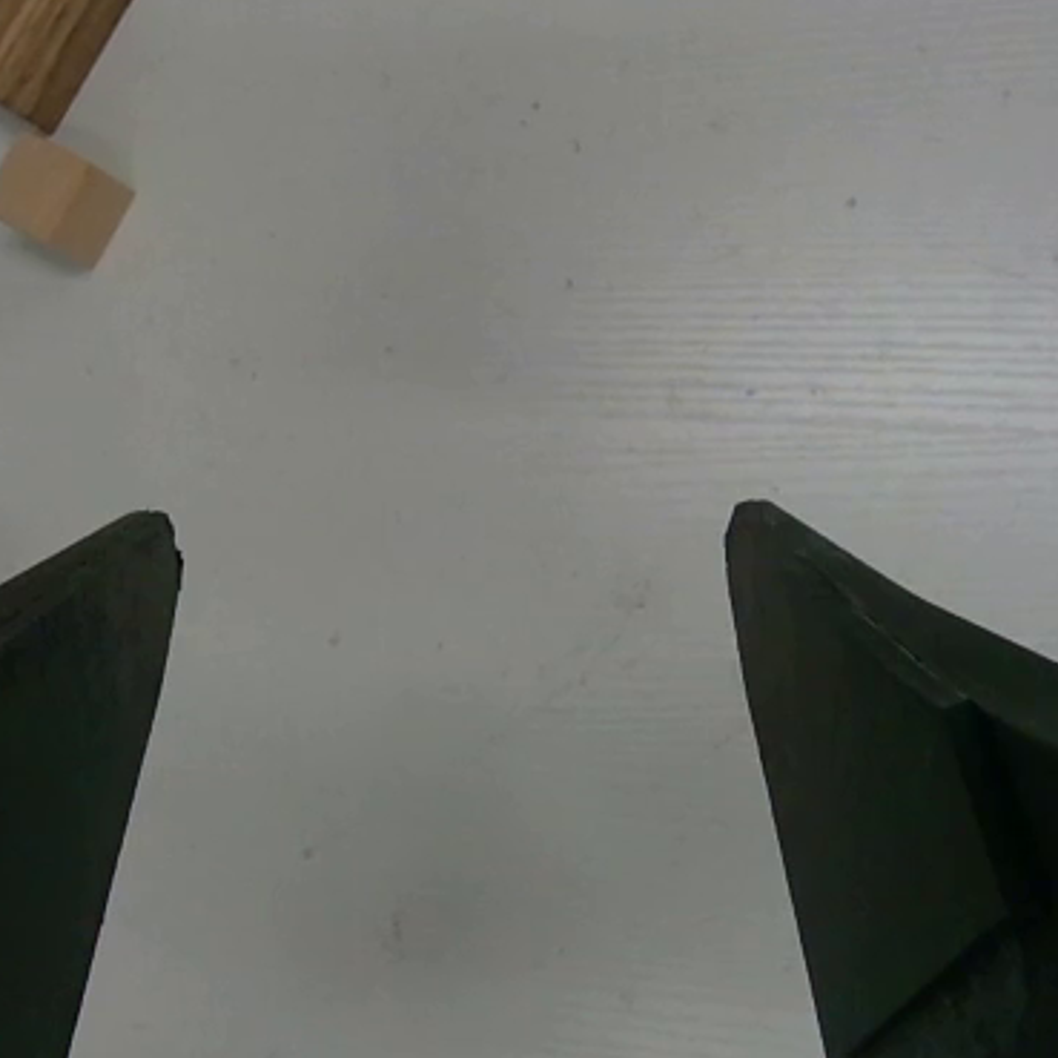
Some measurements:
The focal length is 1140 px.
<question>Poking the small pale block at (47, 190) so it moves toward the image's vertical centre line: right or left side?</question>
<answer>left</answer>
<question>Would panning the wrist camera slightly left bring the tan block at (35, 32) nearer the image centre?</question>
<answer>yes</answer>
